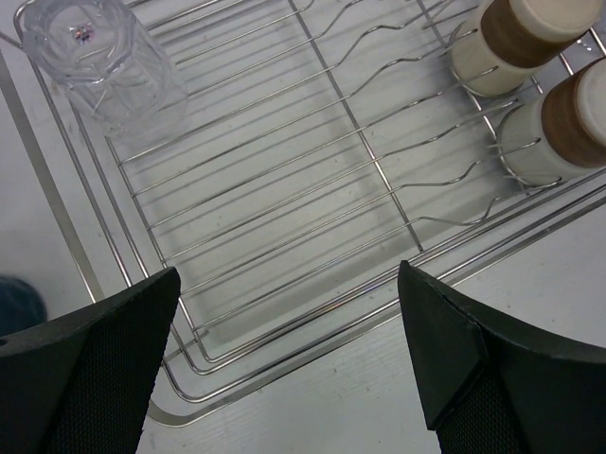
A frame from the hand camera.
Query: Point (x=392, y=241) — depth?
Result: around 328mm
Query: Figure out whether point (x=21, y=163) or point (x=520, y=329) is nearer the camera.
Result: point (x=520, y=329)
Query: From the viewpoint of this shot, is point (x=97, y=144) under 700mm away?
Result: yes
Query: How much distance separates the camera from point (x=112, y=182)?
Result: around 321mm
